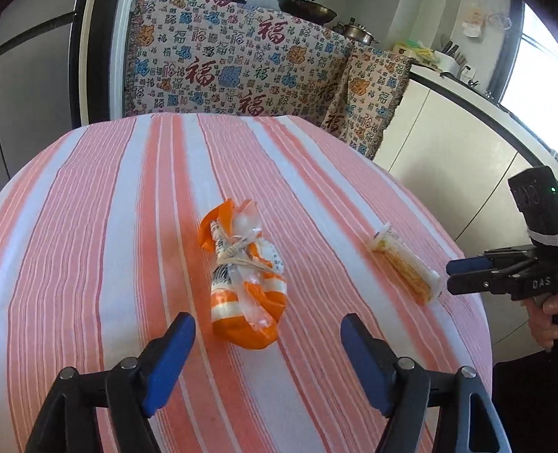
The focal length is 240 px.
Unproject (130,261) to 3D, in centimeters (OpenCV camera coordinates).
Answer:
(-11.0, 2.4, 15.0)

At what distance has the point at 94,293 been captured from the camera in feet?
0.400

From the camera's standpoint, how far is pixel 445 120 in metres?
0.652

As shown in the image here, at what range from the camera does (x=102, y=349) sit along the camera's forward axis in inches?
3.92

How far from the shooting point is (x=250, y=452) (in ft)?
0.279

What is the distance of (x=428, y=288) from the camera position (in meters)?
0.206

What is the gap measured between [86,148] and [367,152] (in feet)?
3.412

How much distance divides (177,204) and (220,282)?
0.110 m

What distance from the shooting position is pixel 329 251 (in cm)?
22.0

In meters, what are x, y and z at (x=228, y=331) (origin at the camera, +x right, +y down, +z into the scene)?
(-0.027, 0.056, 0.116)

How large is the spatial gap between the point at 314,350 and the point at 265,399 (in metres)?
0.049

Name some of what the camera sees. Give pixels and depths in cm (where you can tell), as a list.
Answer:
- patterned cloth [240, 61]: 76.2 cm
- striped tablecloth [97, 214]: 16.9 cm
- grey refrigerator [21, 99]

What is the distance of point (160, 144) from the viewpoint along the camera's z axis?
0.913 feet

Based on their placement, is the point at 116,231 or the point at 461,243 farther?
the point at 461,243

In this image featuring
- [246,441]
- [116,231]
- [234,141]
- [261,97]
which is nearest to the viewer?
[246,441]

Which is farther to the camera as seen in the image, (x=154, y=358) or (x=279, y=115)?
(x=279, y=115)

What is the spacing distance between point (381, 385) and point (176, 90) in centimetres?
100.8

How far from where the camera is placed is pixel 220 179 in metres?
0.253
